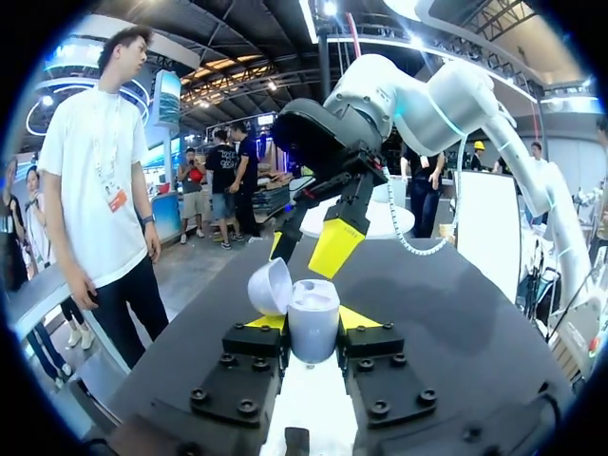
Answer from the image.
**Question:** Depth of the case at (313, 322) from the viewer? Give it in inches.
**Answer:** ~3.3 inches

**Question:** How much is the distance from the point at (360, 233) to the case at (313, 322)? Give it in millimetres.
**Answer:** ~70 millimetres

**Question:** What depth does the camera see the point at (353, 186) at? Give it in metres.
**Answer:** ~0.149 metres

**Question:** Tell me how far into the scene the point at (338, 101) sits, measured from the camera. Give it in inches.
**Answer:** ~8.2 inches

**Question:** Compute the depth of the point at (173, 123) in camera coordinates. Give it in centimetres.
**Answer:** ~225.7 centimetres

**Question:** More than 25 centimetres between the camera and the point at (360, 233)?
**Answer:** no

